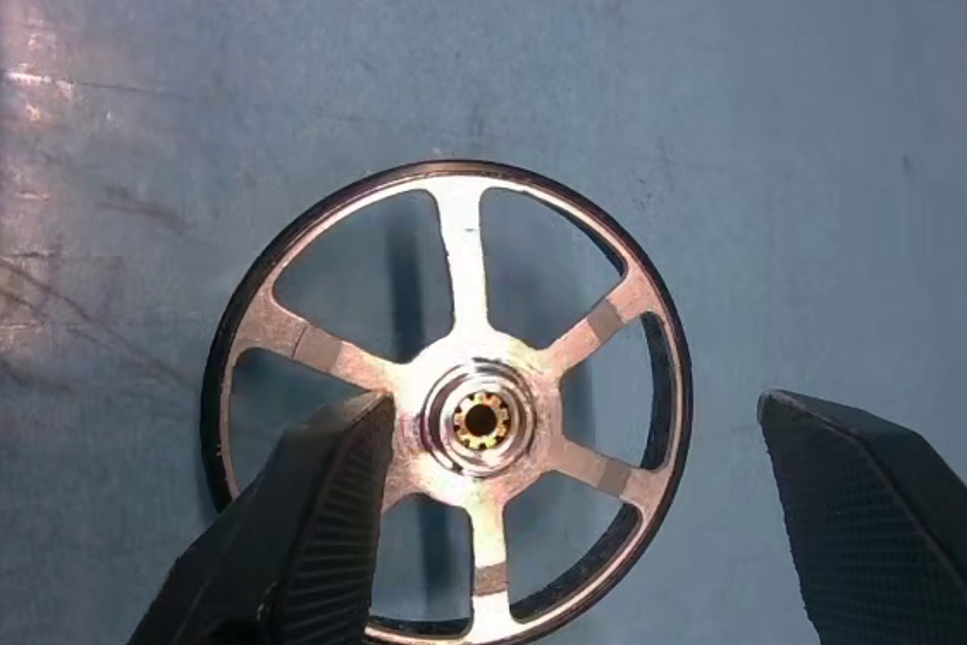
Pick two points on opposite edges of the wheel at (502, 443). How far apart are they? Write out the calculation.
Physical size ≈ 8.8 cm
Edge pixels: (279, 236), (631, 563)
Size in the image = √((631 - 279)² + (563 - 236)²) = 480 px
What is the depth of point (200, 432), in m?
0.119
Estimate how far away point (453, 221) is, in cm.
11.8
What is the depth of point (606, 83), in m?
0.188
